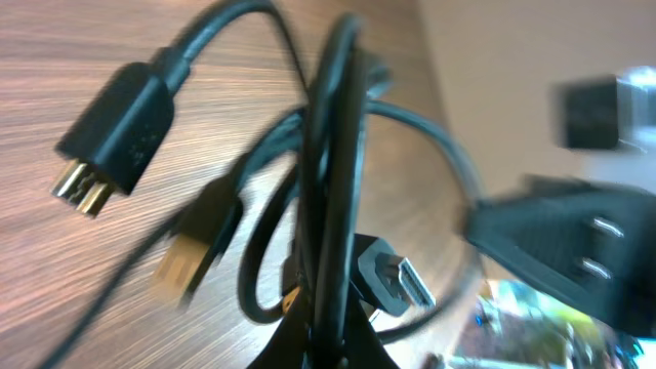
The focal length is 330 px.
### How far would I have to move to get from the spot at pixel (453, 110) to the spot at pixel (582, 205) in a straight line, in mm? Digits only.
725

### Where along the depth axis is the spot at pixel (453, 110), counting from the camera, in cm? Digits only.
81.7

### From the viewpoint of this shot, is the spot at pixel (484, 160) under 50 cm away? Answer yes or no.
No

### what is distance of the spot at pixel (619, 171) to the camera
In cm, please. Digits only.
66.4

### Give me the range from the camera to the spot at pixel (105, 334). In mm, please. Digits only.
217

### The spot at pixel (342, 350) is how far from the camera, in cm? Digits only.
6.2

